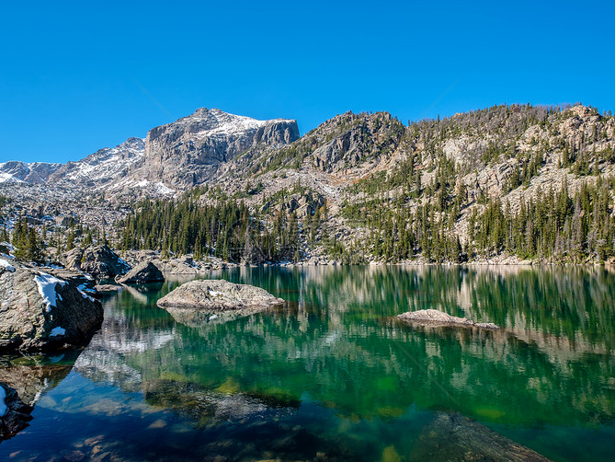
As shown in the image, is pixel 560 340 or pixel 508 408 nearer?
pixel 508 408

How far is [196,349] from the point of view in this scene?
64.7 ft

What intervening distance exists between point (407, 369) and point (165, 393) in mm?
10668

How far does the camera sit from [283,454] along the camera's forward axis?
28.7ft

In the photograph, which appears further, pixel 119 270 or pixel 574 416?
pixel 119 270

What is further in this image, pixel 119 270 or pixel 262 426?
pixel 119 270

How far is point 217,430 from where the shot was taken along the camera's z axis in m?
9.92

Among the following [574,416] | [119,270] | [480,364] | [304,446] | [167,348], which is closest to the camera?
[304,446]

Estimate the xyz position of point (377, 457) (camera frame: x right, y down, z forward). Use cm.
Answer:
(180, 589, 872)

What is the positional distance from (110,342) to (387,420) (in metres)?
17.6

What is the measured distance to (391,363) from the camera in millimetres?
16911

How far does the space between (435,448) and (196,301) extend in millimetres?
29845

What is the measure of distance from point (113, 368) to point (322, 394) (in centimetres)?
1004

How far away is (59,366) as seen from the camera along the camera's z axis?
1561 cm

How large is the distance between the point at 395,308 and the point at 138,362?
23813mm

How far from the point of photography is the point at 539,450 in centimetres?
913

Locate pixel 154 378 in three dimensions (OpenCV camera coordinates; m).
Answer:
(-6.67, 6.51, 14.54)

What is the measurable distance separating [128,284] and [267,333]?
166 ft

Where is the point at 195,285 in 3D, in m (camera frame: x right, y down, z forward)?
(-12.19, 6.09, 36.61)

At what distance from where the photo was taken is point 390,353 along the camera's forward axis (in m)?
18.7

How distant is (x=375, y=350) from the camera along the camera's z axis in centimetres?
1943

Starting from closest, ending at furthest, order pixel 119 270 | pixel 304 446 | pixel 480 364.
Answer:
pixel 304 446, pixel 480 364, pixel 119 270

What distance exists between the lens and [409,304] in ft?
118
